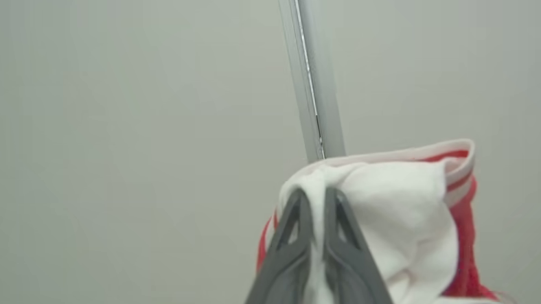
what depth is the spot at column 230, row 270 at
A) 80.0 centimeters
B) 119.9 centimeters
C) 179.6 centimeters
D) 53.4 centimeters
D)
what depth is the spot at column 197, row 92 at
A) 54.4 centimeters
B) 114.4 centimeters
A)
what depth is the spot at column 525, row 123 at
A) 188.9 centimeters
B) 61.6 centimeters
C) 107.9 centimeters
B)
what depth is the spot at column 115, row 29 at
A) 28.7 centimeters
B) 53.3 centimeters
B)
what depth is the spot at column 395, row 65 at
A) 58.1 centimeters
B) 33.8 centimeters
A)
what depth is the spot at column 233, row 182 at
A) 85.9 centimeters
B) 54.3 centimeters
B)
